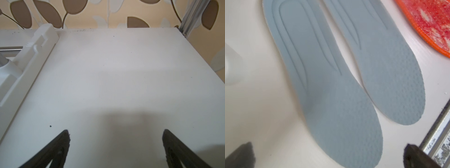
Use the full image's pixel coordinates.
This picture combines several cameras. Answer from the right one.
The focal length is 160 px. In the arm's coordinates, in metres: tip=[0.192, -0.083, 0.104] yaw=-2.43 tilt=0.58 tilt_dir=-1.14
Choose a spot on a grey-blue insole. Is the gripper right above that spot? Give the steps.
Grey-blue insole: at (324, 75)
Where the gripper would land: (315, 115)
Gap right in the picture ≈ 0.011 m
Gap up in the picture ≈ 0.046 m
Picture right, in the arm's axes = (cos(yaw), sin(yaw)) = (cos(-2.43), sin(-2.43)) = (-0.757, -0.653)
Picture up, in the arm's axes = (-sin(yaw), cos(yaw)) = (0.653, -0.757)
Move = gap right * picture right + gap up * picture up = 0.011 * (-0.757, -0.653) + 0.046 * (0.653, -0.757) = (0.022, -0.042) m
Target = tip + move = (0.192, -0.083) + (0.022, -0.042) = (0.214, -0.125) m
Distance to move = sqrt(0.022^2 + (-0.042)^2) = 0.047 m
Lined up (within 0.02 m)? 0.047 >= 0.02, so no
